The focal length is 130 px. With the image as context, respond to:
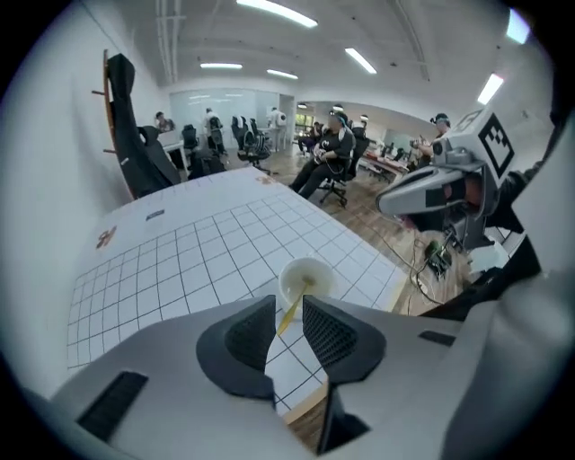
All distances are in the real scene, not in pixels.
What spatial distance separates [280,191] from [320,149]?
1.490m

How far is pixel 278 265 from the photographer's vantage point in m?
0.335

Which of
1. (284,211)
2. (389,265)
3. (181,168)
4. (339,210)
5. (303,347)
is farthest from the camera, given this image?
(181,168)

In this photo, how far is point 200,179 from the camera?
0.691 metres

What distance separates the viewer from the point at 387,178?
356.3 cm

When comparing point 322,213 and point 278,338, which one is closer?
point 278,338

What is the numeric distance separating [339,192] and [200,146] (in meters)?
5.127

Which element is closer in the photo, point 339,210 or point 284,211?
point 284,211

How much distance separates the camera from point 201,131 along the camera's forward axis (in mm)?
3787

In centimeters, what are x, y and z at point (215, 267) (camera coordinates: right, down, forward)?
(-18.3, 9.4, 31.0)

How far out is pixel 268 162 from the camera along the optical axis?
352.1 cm

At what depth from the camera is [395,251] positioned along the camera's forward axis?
1.479 metres

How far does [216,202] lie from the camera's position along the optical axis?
518 mm

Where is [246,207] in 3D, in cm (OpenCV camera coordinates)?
(-15.9, -8.5, 50.5)

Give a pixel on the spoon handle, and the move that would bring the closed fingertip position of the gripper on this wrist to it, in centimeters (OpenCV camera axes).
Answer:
(292, 309), offset (-0.1, 7.2, 8.6)

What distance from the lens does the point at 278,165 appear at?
3330 mm

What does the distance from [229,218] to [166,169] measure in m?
0.995

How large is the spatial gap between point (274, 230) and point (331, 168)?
168.7cm

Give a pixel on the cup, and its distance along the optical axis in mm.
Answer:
(305,280), 280 mm
